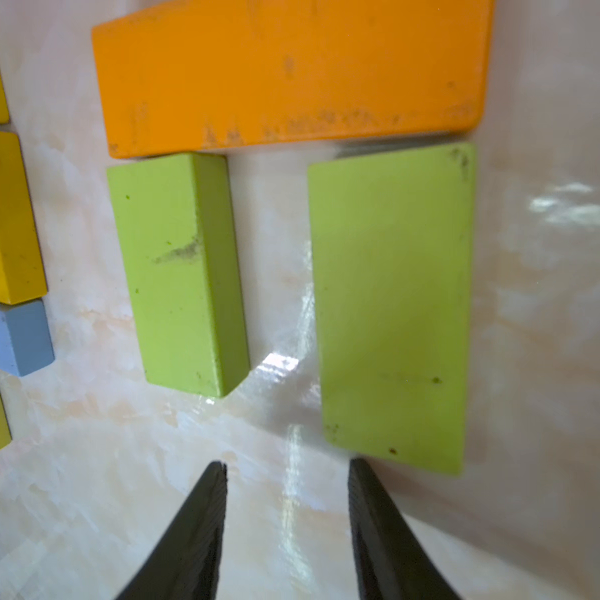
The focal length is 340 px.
- Euclidean distance to the orange block from fingertips (millimeters): 95
